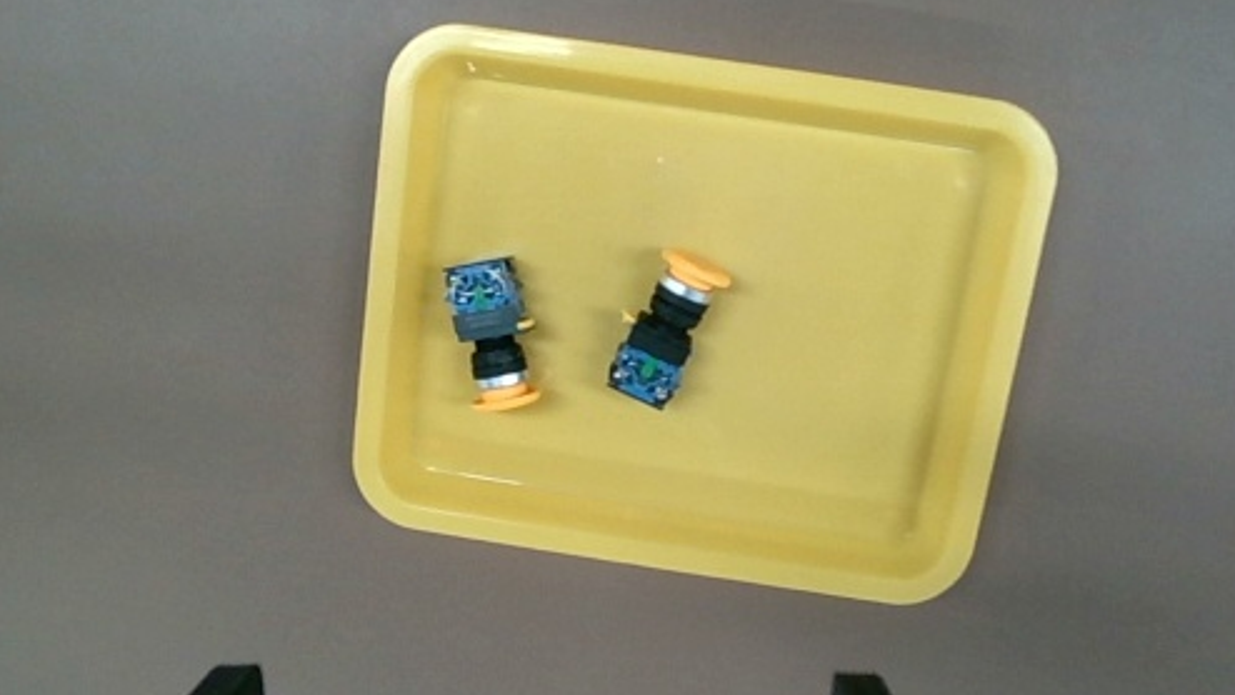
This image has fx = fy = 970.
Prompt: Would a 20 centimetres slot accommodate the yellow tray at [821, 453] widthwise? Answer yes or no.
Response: no

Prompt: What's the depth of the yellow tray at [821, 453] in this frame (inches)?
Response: 20.8 inches

